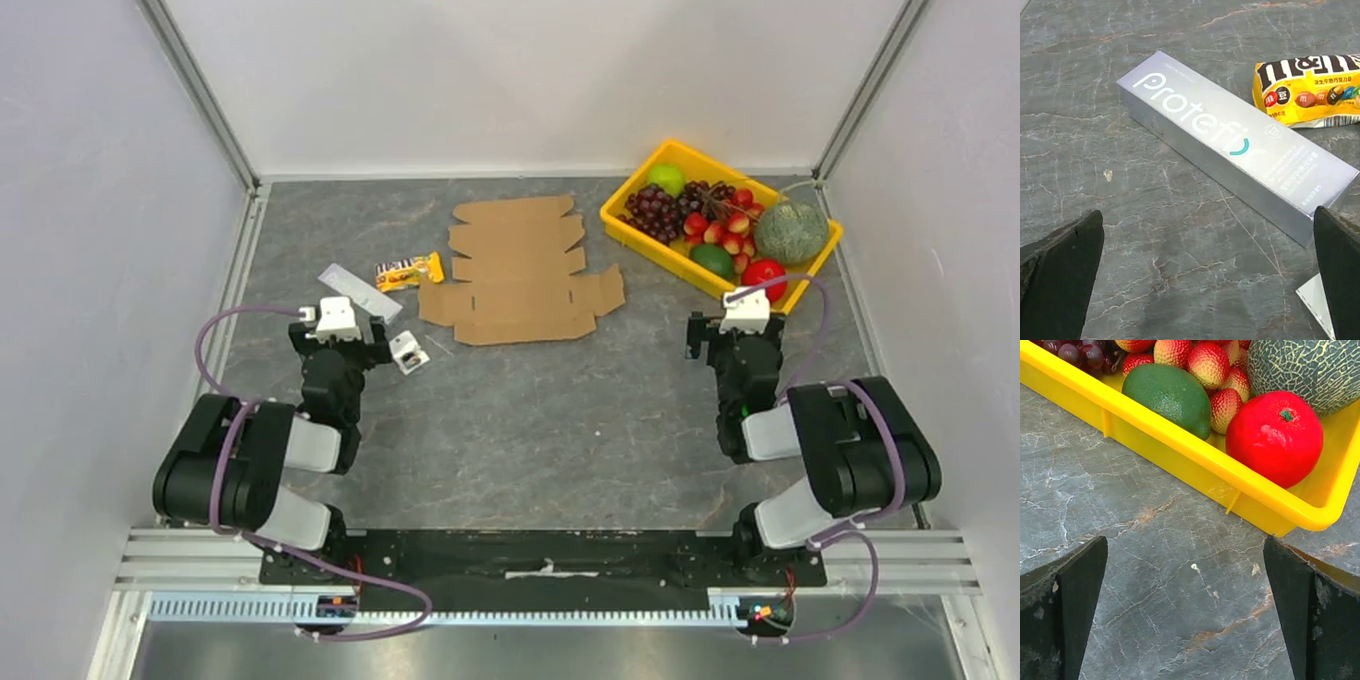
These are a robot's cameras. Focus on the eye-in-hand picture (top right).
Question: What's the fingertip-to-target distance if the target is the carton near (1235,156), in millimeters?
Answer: Estimated at 74 millimeters.

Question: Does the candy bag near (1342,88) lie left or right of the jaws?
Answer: Right, that's it.

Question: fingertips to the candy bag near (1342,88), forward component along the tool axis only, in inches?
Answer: Roughly 5.0 inches.

